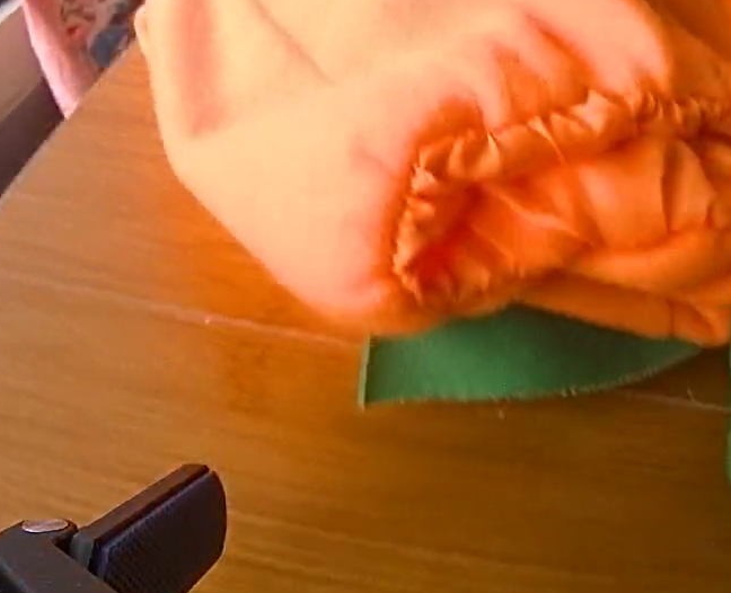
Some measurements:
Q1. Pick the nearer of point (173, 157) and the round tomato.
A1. Not in view

Q2. how far the pink printed cloth at (89, 12) from point (307, 266)
Use cm.
A2. 83.4 centimetres

Q3. Point to the orange garment, then give the depth in cm.
A3. (490, 58), 15.0 centimetres

Q4. Looking at this photo, is point (611, 132) farther from the camera than point (298, 475)?
A4. Nope

